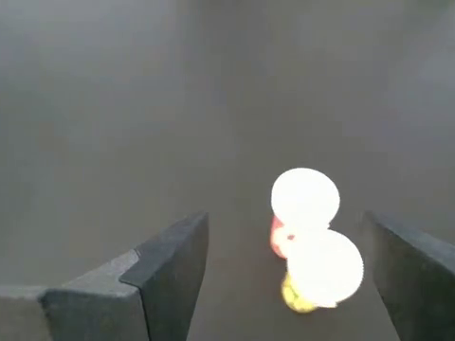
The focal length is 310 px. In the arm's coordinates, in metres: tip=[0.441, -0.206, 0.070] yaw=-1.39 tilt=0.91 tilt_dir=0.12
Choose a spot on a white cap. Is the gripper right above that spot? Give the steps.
White cap: pixel (323, 260)
Spot straight below the gripper: (262, 278)
Error right in the image ≈ 0.018 m
Error up in the image ≈ -0.007 m (measured parallel to the ground, though from here the point appears above the landing spot)
Image right, in the arm's axes = (cos(yaw), sin(yaw)) = (cos(-1.39), sin(-1.39)) = (0.180, -0.984)
Image up, in the arm's axes = (-sin(yaw), cos(yaw)) = (0.984, 0.180)
Move = error right × image right + error up × image up = 0.018 × (0.180, -0.984) + (-0.007) × (0.984, 0.180) = (-0.004, -0.019) m
New position = tip + move = (0.441, -0.206) + (-0.004, -0.019) = (0.437, -0.225) m
Distance to move = √((-0.004)² + (-0.019)²) = 0.019 m
Lined up (within 0.02 m)? 0.019 < 0.02, so yes
